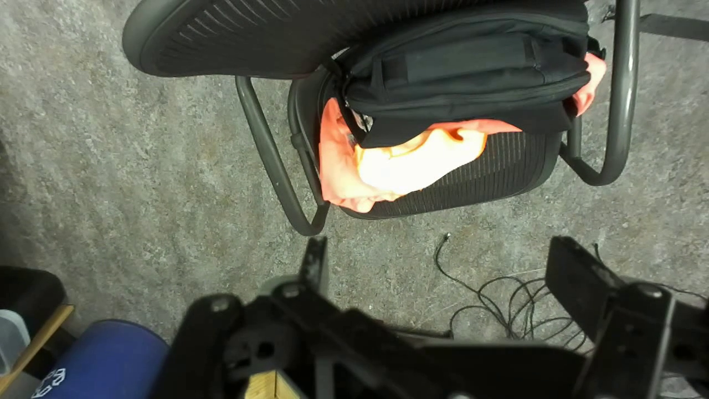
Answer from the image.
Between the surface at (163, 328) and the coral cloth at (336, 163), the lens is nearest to the coral cloth at (336, 163).
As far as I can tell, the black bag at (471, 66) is 392mm from the camera.
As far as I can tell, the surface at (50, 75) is 1395mm from the camera.
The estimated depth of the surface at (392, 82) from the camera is 418mm.
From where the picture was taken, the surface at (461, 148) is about 792mm away.
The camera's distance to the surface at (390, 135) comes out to 550mm.
